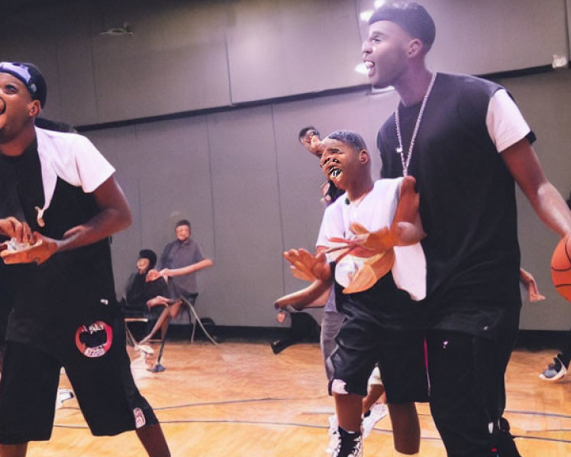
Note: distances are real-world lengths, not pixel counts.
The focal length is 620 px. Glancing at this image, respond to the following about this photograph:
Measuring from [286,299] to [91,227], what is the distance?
774 millimetres

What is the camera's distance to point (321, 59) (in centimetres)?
731

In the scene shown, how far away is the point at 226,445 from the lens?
11.9 feet

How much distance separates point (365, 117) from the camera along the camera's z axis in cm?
722

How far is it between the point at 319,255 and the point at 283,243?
18.0 feet

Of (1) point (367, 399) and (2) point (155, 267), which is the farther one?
(2) point (155, 267)

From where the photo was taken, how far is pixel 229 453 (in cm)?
349

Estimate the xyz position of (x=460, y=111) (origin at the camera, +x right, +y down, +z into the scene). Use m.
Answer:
(0.55, -0.37, 1.97)

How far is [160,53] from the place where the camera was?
316 inches

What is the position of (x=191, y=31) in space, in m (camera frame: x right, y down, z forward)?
(-1.22, -2.55, 7.90)

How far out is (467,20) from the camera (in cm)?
667

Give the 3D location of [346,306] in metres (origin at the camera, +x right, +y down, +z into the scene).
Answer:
(0.26, 0.34, 2.74)

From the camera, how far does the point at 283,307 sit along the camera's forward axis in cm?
243

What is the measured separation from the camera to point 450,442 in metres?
1.90

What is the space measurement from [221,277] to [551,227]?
6.35m

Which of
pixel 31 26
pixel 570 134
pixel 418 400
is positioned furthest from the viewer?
pixel 31 26

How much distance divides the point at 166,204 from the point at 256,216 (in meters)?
1.28

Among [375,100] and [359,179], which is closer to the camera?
[359,179]

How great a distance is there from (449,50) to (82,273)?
5509 millimetres

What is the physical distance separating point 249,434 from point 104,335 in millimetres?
1788

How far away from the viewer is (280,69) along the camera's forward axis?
24.6 ft

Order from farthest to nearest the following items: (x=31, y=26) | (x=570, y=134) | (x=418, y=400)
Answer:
1. (x=31, y=26)
2. (x=570, y=134)
3. (x=418, y=400)

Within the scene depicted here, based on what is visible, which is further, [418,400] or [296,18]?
[296,18]
